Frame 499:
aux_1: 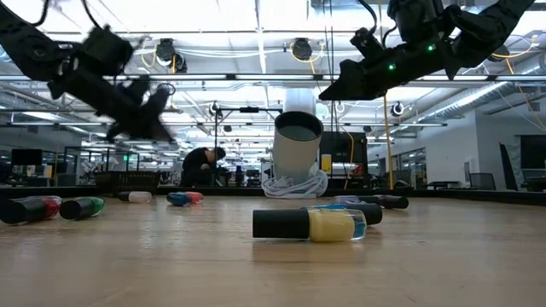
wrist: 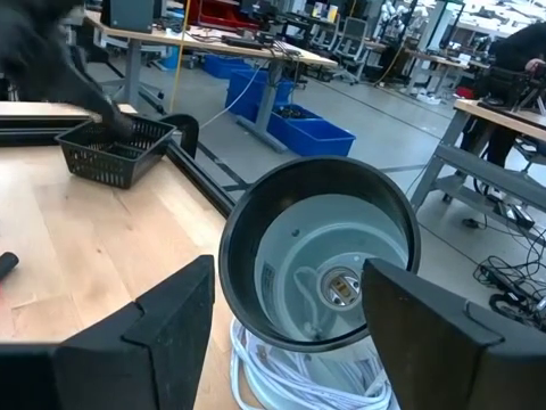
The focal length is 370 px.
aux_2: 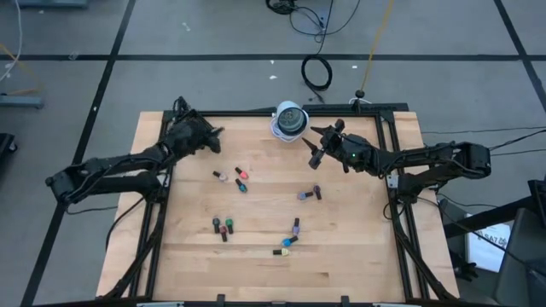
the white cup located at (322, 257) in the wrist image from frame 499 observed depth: 0.30 m.
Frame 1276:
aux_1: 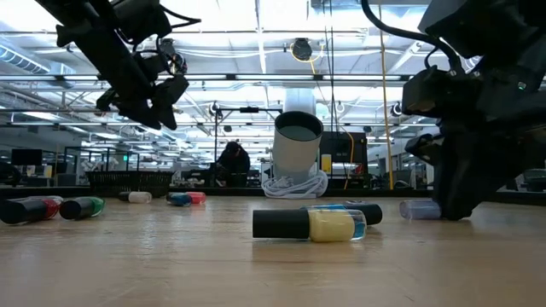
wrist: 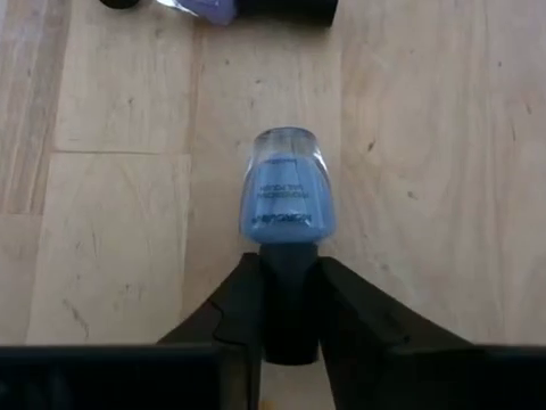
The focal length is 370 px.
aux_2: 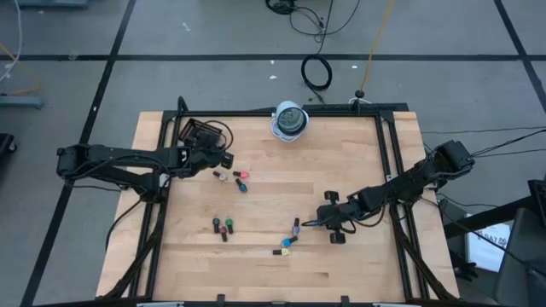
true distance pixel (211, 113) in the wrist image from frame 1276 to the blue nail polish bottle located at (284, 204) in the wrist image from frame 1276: 0.04 m.
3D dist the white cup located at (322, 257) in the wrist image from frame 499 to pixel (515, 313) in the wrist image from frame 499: 2.09 m.
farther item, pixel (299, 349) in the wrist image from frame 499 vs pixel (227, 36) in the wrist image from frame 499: Pixel (227, 36) in the wrist image from frame 499.
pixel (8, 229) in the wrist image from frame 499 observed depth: 0.36 m.
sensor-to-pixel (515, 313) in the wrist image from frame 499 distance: 1.94 m.
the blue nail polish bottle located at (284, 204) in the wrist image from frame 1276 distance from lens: 0.09 m.
